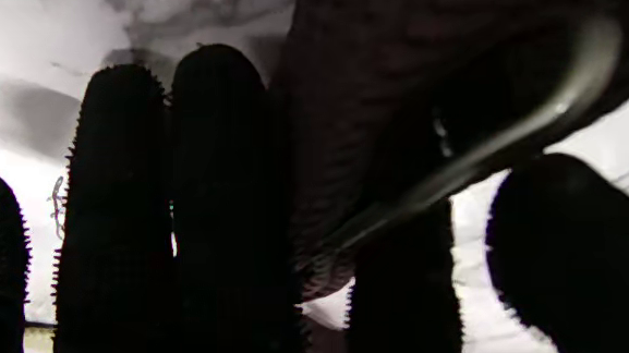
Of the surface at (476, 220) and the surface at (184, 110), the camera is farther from the surface at (476, 220).
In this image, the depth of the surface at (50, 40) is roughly 4.3 in.
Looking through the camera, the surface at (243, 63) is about 3.8 in away.
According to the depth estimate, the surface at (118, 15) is 4.1 in from the camera.
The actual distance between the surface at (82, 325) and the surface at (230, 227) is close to 1.0 in.
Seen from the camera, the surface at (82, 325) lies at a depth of 3.1 in.
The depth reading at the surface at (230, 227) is 3.3 in.
